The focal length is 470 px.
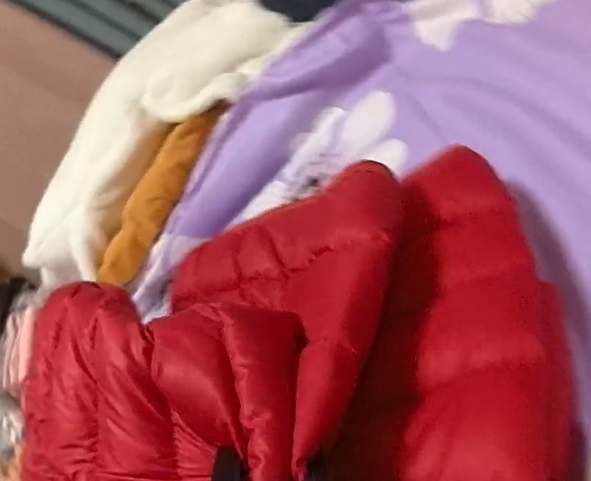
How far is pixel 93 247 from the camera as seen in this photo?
588 millimetres

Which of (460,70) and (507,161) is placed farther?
(460,70)

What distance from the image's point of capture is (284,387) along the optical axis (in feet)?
0.360

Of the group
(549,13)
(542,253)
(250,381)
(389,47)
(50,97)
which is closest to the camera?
(250,381)

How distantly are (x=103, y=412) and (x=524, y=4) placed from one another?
1.082 ft

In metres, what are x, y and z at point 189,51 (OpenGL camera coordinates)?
(-0.127, 0.241, -0.541)

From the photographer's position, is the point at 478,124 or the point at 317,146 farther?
the point at 317,146

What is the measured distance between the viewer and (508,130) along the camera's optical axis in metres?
0.212

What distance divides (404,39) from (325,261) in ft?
1.083

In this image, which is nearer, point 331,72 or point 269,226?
point 269,226

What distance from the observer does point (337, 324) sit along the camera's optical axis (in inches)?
4.67

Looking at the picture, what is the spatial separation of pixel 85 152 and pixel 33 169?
0.920 meters

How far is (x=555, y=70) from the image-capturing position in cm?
20.2

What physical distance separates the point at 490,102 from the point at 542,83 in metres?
0.036

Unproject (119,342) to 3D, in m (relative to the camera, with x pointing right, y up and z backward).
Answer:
(-0.052, -0.029, -0.128)

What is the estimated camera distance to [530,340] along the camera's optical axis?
0.114m

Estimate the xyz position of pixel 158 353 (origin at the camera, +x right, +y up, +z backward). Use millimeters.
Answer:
(-37, -30, -120)

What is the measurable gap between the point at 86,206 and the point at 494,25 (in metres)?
0.518

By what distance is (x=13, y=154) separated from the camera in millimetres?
1272

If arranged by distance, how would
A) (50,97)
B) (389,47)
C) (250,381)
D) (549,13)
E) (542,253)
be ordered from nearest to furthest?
(250,381) → (542,253) → (549,13) → (389,47) → (50,97)

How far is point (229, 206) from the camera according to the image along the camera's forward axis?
0.526 m

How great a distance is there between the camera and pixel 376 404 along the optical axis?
0.125m

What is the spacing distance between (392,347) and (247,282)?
0.055 metres
